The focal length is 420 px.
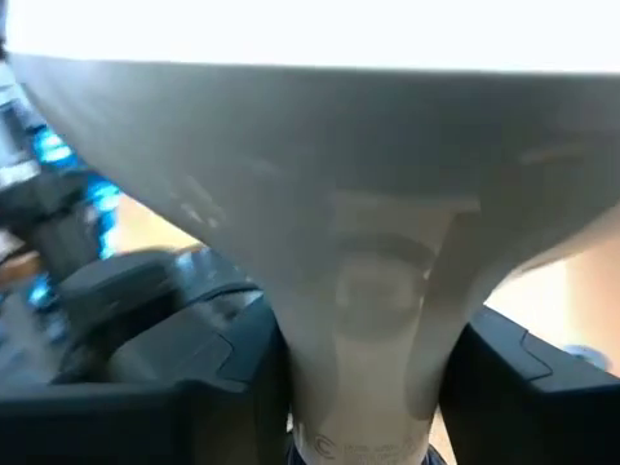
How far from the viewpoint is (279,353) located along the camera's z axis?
0.252ft

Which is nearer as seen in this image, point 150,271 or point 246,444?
point 246,444

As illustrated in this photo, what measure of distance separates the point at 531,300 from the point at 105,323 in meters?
0.77

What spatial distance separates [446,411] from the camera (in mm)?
83

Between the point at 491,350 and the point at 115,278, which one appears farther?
the point at 115,278

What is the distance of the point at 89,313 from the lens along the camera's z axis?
0.696 feet

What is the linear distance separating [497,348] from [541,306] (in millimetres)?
791

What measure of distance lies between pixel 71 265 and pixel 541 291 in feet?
2.59

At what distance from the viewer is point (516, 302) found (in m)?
0.78

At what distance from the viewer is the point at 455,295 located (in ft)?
0.20

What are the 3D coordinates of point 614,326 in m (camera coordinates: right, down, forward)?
(0.493, 0.152, 0.643)

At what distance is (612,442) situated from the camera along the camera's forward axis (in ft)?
0.13

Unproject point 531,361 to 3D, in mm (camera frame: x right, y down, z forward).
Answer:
(34, 20, 62)

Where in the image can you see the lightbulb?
[362, 258]

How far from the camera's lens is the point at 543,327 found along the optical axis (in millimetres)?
684

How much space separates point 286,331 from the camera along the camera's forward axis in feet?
0.24

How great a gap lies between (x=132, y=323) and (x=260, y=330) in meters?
0.17

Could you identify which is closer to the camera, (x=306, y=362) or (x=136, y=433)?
(x=136, y=433)
